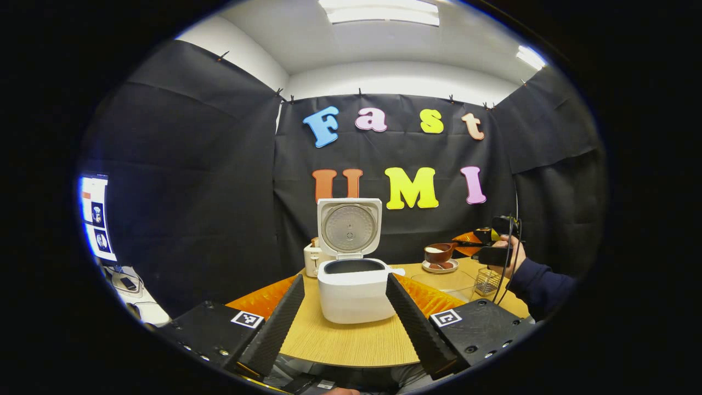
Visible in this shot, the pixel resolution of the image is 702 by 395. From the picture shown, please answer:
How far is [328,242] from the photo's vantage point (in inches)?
24.08

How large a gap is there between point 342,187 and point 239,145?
67.2 cm

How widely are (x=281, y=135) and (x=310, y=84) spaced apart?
0.756 meters

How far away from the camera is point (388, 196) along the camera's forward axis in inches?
40.64

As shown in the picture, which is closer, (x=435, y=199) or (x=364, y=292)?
(x=364, y=292)

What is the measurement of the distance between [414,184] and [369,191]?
0.287 meters

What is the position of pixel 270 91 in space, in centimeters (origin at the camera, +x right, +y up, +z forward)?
(-56.2, 87.8, 92.6)

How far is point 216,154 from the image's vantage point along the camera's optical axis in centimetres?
66.0

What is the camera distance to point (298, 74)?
52.31 inches

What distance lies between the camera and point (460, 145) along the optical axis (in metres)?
0.978

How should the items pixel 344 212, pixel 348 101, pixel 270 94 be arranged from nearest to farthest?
pixel 344 212
pixel 270 94
pixel 348 101

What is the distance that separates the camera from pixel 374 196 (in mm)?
1037

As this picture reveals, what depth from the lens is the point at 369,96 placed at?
3.603 ft

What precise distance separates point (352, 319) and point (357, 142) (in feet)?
3.460

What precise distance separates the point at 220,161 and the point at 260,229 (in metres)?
0.488

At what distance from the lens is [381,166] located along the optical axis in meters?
1.053

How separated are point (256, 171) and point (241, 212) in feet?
0.919

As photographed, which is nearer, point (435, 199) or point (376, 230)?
point (376, 230)

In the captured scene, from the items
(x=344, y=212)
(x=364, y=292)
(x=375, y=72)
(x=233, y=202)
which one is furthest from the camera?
(x=375, y=72)

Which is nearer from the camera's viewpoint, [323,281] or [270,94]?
[323,281]

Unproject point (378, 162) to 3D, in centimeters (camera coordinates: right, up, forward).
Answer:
(18.0, 26.3, 105.6)

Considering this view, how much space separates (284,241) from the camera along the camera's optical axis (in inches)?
40.46

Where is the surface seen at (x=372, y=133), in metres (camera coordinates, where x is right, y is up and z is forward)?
(0.152, 0.501, 1.073)
